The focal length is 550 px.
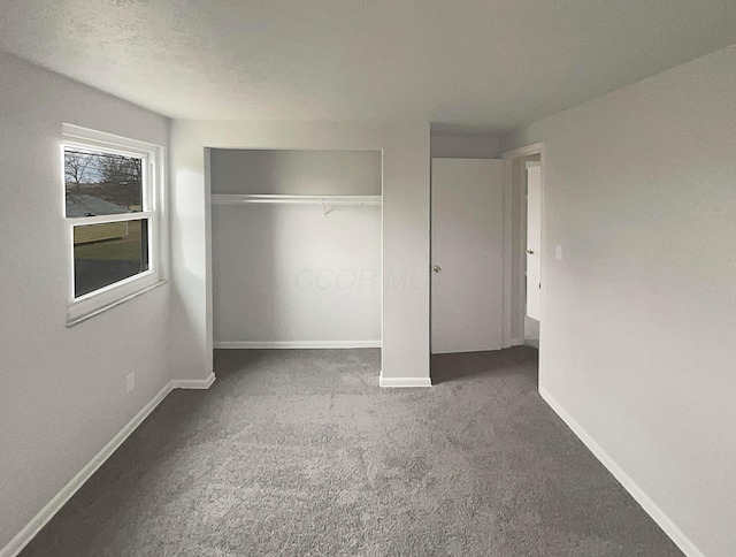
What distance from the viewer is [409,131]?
4398 mm

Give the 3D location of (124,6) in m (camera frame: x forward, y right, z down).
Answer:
(1.72, -0.76, -0.85)

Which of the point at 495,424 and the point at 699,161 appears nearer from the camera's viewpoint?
the point at 699,161

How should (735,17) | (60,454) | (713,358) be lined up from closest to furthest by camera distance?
(735,17) → (713,358) → (60,454)

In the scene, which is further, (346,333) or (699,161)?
(346,333)

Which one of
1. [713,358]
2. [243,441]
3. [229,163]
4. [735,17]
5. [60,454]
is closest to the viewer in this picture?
[735,17]

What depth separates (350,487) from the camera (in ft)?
9.70

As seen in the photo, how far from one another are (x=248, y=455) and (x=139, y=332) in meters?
1.22

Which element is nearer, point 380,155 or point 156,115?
point 156,115

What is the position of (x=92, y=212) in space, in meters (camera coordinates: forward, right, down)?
(3.32, -1.66, -0.40)

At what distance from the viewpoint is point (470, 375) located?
4.88 m

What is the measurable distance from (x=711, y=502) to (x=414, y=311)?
2.59m

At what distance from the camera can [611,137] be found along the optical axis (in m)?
3.14

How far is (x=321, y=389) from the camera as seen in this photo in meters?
4.55

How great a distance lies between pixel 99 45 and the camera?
2172 millimetres

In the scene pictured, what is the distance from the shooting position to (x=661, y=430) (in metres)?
2.65

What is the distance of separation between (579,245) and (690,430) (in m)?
1.49

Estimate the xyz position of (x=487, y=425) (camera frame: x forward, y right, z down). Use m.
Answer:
(3.79, 0.82, 1.01)

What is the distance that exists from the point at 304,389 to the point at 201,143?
7.04 ft

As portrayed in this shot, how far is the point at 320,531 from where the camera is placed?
8.38ft

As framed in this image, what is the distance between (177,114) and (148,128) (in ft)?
0.82

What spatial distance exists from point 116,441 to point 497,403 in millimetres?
2663

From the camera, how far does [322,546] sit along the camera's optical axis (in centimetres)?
244
